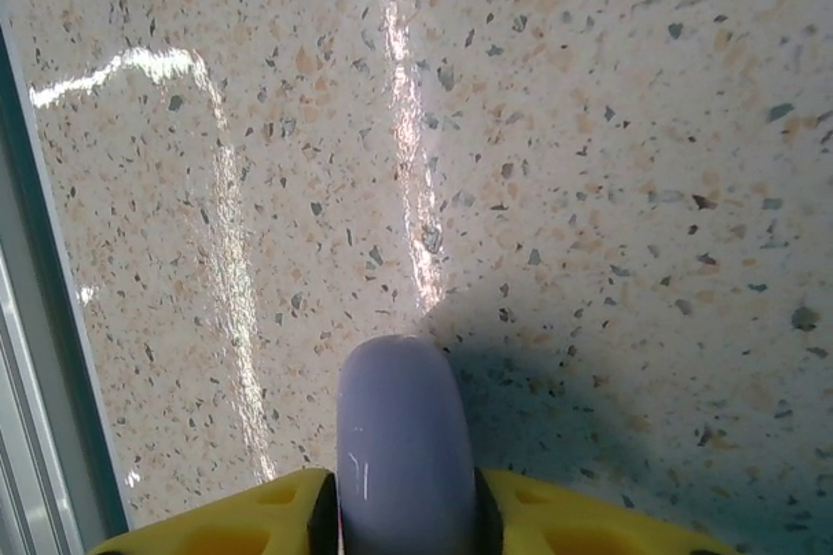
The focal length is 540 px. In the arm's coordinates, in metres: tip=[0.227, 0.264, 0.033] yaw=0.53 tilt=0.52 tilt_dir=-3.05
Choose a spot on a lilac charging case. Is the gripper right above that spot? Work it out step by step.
Lilac charging case: at (404, 460)
Spot straight below the gripper: (403, 495)
Gap right in the picture ≈ 0.007 m
Gap up in the picture ≈ 0.017 m
Picture right, in the arm's axes = (cos(yaw), sin(yaw)) = (cos(0.53), sin(0.53)) = (0.863, 0.506)
Picture up, in the arm's axes = (-sin(yaw), cos(yaw)) = (-0.506, 0.863)
Move = gap right * picture right + gap up * picture up = 0.007 * (0.863, 0.506) + 0.017 * (-0.506, 0.863) = (-0.003, 0.018) m
Target = tip + move = (0.227, 0.264) + (-0.003, 0.018) = (0.224, 0.282) m
Length of the move = sqrt((-0.003)^2 + 0.018^2) = 0.018 m
Lined up (within 0.02 m)? 0.018 < 0.02, so yes
